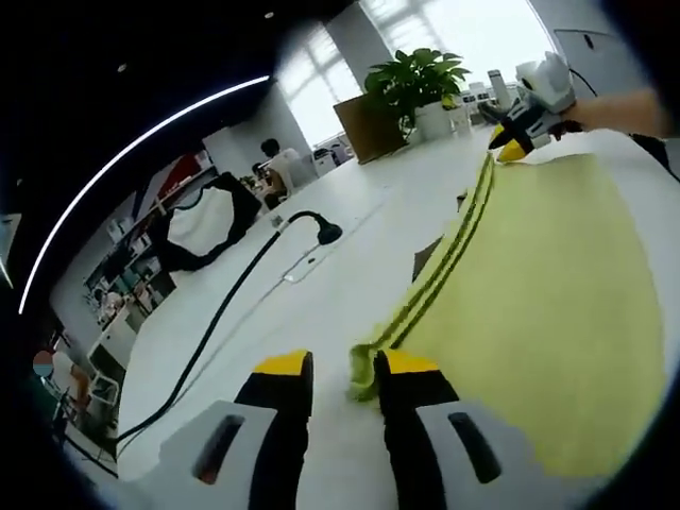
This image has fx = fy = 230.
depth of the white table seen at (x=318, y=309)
about 7.9 in
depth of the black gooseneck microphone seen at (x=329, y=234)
about 12.3 in
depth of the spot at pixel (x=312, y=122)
about 131.4 in
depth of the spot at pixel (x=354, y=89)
about 95.3 in
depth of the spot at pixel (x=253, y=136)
about 171.7 in
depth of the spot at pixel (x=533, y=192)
about 7.0 in
